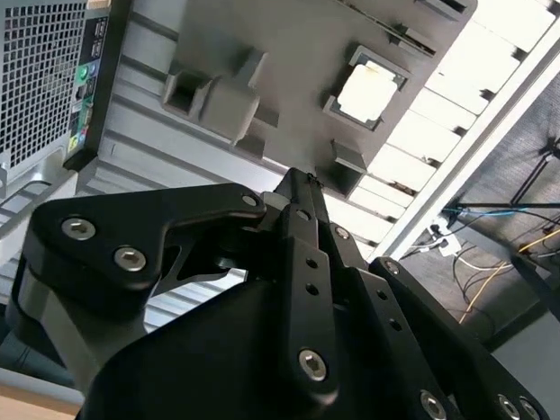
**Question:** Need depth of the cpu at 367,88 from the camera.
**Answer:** 31.4 cm.

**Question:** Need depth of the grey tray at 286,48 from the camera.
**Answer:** 31.3 cm.

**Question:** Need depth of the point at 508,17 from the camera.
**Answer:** 30.1 cm.

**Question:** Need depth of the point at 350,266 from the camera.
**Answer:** 10.8 cm.

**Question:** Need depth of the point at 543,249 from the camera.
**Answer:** 143.2 cm.

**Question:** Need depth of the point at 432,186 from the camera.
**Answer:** 38.8 cm.

